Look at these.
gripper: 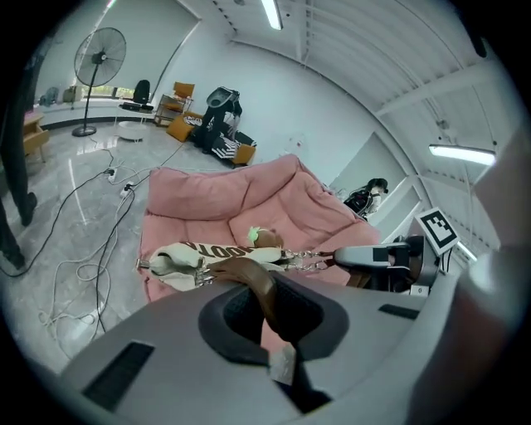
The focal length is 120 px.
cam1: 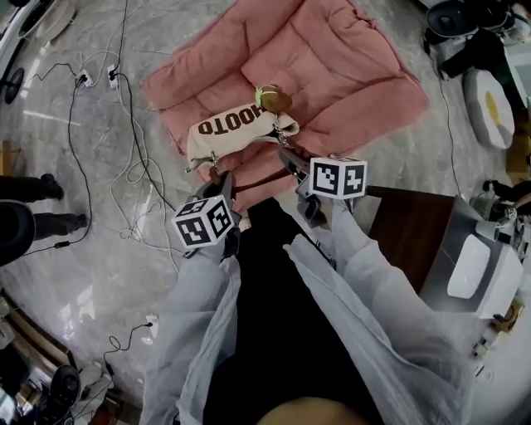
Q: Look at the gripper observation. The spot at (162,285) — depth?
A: 0.26 m
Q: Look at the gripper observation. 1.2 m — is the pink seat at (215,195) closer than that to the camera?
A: yes
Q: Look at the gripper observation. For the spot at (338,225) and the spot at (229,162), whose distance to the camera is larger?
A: the spot at (229,162)
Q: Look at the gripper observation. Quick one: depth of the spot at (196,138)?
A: 2.04 m
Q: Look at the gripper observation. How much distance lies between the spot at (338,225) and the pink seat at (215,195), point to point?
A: 0.53 m
